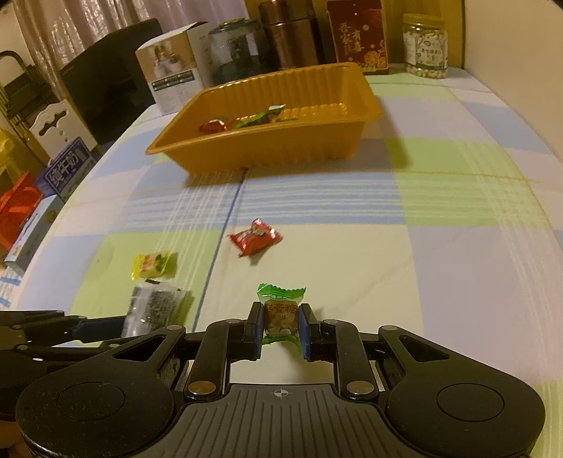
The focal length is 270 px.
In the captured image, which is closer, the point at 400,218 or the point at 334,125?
the point at 400,218

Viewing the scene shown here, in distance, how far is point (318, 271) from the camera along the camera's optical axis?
0.208 meters

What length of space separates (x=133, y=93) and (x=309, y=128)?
0.746m

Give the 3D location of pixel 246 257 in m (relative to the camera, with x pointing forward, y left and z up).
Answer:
(0.233, 0.031, -0.024)

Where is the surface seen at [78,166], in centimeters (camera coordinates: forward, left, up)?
(74.9, 71.9, 23.6)

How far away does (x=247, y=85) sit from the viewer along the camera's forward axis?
401 mm

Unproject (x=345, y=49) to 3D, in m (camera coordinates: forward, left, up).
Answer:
(0.439, -0.124, 0.355)

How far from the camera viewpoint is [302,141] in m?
0.273

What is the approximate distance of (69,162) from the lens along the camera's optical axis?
708 mm

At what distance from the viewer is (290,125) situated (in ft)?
0.806

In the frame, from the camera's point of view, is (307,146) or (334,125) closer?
(334,125)

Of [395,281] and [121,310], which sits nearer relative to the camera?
[395,281]

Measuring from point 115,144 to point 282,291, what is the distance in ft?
1.948

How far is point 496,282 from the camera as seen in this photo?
161 mm

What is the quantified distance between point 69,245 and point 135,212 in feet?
0.441

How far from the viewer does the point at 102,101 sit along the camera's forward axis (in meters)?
0.713

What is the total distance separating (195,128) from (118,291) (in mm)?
260

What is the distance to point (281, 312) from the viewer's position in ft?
0.441

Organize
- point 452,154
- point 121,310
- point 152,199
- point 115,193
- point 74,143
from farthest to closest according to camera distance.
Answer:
point 74,143 → point 115,193 → point 152,199 → point 452,154 → point 121,310

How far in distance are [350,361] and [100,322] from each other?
194 mm

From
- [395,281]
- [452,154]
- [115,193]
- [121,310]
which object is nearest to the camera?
[395,281]

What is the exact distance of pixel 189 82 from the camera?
1.598 feet

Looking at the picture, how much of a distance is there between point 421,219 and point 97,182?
20.39 inches
